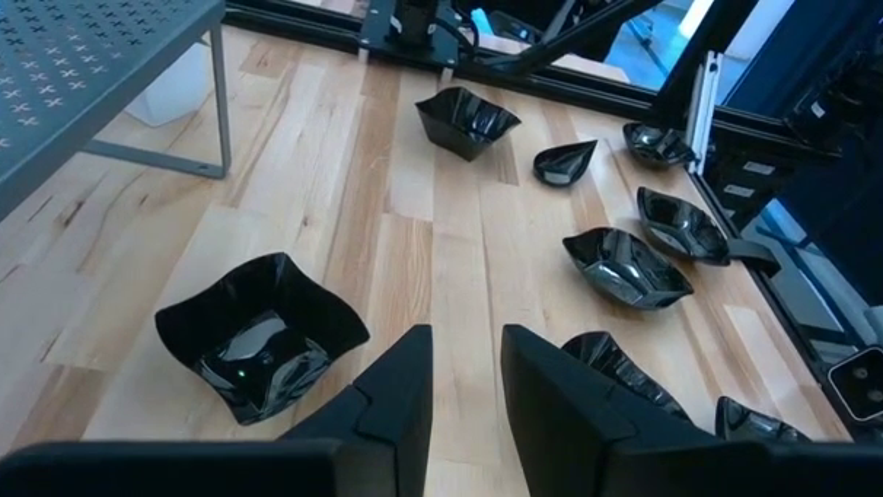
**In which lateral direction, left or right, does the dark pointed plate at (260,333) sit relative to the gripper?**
Left

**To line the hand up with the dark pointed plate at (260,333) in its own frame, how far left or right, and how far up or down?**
Left by 111 millimetres; down by 79 millimetres

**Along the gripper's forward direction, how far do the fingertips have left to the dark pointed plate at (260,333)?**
About 156 millimetres

